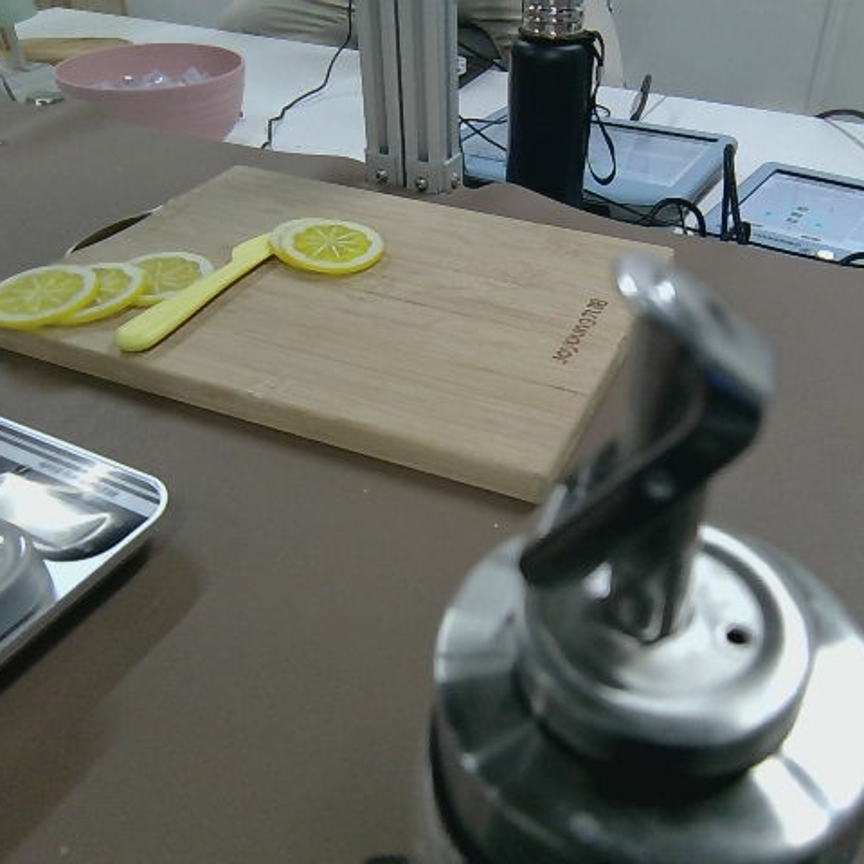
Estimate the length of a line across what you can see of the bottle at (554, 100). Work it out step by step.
Real size ≈ 7.1 cm
Opposite edges: (507, 97), (592, 104)
Size in pixels = √((592 − 507)² + (104 − 97)²) = 85 px
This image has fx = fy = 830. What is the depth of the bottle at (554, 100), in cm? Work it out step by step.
Depth = focal length × real size ÷ size in pixels = 830 × 7.1 ÷ 85 = 69.3 cm
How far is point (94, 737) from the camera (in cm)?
26.3
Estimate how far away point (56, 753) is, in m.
0.258
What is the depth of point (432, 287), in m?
0.470
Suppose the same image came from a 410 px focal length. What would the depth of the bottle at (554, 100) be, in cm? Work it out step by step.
Depth = focal length × real size ÷ size in pixels = 410 × 7.1 ÷ 85 = 34.2 cm
